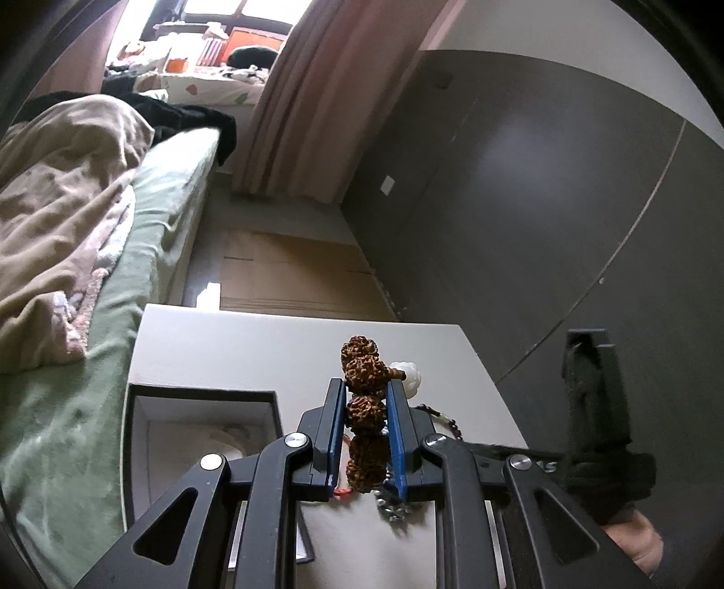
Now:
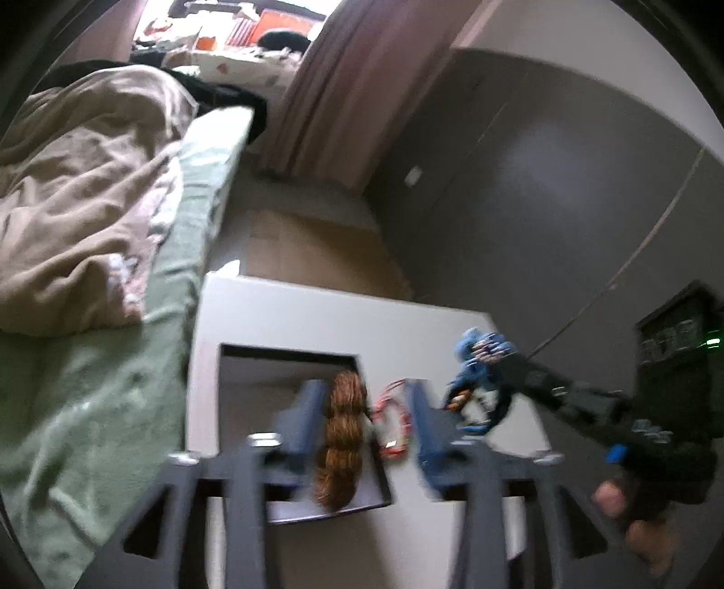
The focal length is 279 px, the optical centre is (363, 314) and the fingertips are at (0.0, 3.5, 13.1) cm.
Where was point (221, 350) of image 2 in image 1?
[132, 389]
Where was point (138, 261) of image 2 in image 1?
[83, 296]
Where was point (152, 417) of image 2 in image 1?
[92, 453]
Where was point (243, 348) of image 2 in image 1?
[155, 388]
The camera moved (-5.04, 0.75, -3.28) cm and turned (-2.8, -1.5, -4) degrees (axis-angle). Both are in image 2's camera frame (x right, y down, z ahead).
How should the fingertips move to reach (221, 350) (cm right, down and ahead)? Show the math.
In image 1: (132, 389)
Lens distortion: too large to triangulate
Depth ≈ 16.2 cm
Right of the camera ≈ -9.2 cm
Down from the camera ≈ 2.3 cm
From the fingertips = (right, down, depth) − fingertips = (-9.2, 2.3, 16.2) − (0.0, 3.5, 13.1) = (-9.2, -1.2, 3.1) cm
Between the fingers? no
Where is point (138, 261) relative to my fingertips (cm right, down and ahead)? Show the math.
In image 1: (83, 296)
Lens distortion: too large to triangulate
Depth ≈ 21.5 cm
Right of the camera ≈ -23.3 cm
Down from the camera ≈ -5.6 cm
From the fingertips = (right, down, depth) − fingertips = (-23.3, -5.6, 21.5) − (0.0, 3.5, 13.1) = (-23.3, -9.1, 8.4) cm
Between the fingers? no
